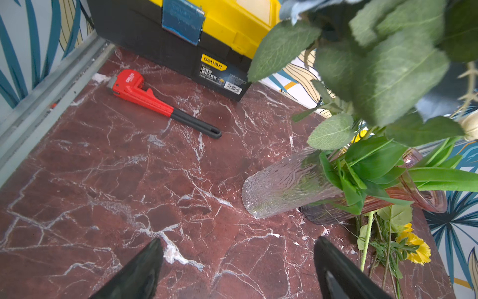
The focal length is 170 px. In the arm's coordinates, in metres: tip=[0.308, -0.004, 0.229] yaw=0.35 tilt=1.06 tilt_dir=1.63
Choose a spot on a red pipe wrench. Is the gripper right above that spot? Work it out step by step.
Red pipe wrench: pixel (144, 98)
Going straight down, the gripper lands at: (175, 247)
Error right in the picture ≈ -0.102 m
Error up in the picture ≈ 0.235 m
Picture right, in the arm's axes = (cos(yaw), sin(yaw)) = (cos(0.35), sin(0.35)) = (0.939, 0.343)
Picture up, in the arm's axes = (-sin(yaw), cos(yaw)) = (-0.343, 0.939)
Move = error right × picture right + error up × picture up = -0.102 × (0.939, 0.343) + 0.235 × (-0.343, 0.939) = (-0.176, 0.186) m
Goal = tip + move = (0.308, -0.004) + (-0.176, 0.186) = (0.132, 0.182) m
Length of the move = √((-0.176)² + 0.186²) = 0.256 m
Lined up (within 0.02 m)? 0.256 ≥ 0.02, so no
